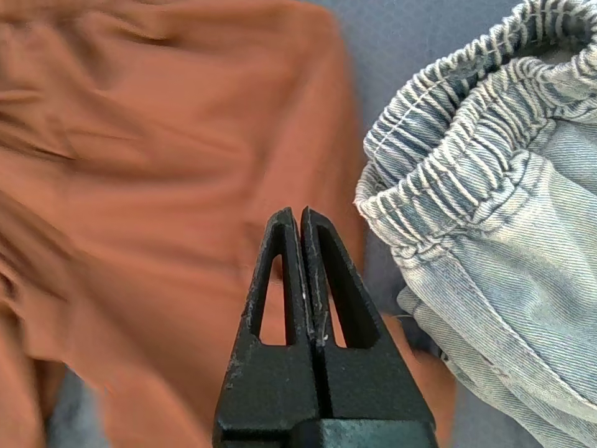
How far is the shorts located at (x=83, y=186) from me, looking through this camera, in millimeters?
286 millimetres
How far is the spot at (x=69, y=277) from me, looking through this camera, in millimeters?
294 millimetres
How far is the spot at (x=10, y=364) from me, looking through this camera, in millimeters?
292 millimetres
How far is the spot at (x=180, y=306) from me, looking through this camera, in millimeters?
290 millimetres
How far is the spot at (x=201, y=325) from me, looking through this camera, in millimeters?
288 millimetres
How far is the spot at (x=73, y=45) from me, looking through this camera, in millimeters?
283 millimetres
